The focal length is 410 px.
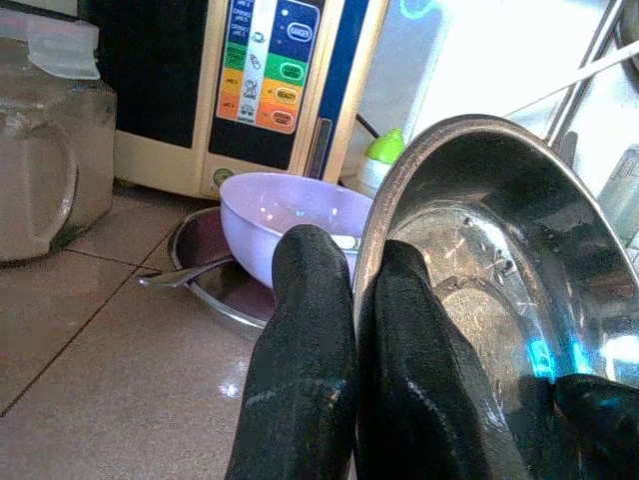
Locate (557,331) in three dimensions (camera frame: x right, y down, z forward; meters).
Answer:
(0.106, 0.042, 0.181)

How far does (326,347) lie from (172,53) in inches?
13.01

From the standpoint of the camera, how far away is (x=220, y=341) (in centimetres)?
24.2

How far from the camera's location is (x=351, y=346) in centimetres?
6.2

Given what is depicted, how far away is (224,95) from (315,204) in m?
0.118

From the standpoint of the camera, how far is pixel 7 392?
18.0cm

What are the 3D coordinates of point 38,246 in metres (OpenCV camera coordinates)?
(-0.177, 0.005, 0.249)

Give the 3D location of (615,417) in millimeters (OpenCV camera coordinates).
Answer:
(108, 66, 147)

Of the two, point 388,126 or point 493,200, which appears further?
point 388,126

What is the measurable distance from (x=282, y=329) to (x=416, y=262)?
3.5 cm

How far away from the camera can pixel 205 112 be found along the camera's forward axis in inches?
13.34

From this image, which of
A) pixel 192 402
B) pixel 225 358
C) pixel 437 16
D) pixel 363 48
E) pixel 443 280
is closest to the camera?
pixel 443 280

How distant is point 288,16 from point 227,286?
21.2 cm

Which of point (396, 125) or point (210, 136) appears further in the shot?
point (396, 125)

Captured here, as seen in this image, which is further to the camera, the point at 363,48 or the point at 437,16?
the point at 437,16

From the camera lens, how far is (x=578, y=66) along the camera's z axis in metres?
0.476

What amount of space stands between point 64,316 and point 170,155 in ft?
0.563

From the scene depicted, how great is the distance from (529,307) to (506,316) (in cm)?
1.8

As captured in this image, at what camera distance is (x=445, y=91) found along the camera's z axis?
0.500 m

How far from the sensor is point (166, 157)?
13.93 inches

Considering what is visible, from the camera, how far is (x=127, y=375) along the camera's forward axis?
0.204 meters

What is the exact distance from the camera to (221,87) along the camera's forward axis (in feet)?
1.086

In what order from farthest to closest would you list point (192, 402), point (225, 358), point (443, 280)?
point (225, 358)
point (192, 402)
point (443, 280)
